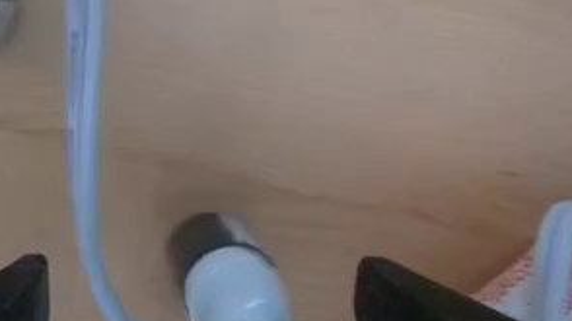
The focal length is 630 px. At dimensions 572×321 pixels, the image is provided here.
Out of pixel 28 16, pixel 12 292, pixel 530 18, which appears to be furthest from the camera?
pixel 530 18

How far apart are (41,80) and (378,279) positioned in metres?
0.08

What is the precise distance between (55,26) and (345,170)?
0.07m

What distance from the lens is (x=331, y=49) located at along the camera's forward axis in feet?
0.45

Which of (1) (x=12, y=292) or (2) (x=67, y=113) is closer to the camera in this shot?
(1) (x=12, y=292)

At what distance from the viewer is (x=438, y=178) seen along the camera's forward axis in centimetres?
14.8

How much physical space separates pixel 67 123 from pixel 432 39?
0.08m

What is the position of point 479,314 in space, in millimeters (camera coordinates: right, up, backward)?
(25, -20, -90)

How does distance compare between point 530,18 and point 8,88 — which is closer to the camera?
point 8,88

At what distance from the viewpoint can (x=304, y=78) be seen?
0.453ft

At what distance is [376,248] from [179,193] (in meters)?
0.04

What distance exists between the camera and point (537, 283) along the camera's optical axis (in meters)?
0.13

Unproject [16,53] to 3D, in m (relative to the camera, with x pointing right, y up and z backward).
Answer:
(-0.054, 0.022, -0.124)

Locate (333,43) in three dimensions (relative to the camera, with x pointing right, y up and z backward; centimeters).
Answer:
(0.9, 2.4, -13.8)

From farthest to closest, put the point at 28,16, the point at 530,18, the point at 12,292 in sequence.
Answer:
the point at 530,18 → the point at 28,16 → the point at 12,292

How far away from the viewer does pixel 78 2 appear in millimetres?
125

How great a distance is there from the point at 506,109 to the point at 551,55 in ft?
0.05

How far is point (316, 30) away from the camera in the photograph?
0.14 meters

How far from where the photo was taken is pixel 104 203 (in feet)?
0.44

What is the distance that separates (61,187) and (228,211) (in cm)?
3.6

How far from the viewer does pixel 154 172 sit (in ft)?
0.44

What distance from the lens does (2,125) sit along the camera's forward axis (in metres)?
0.13
